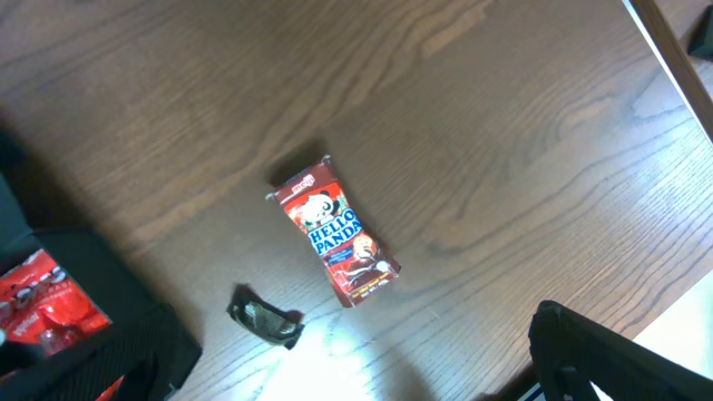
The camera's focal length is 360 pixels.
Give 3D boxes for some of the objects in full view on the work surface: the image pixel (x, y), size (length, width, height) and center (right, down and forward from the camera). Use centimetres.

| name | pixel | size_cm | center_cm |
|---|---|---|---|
| black candy wrapper | [269, 323] | [8.0, 3.5, 2.5] | [-9.7, 12.6, 38.4] |

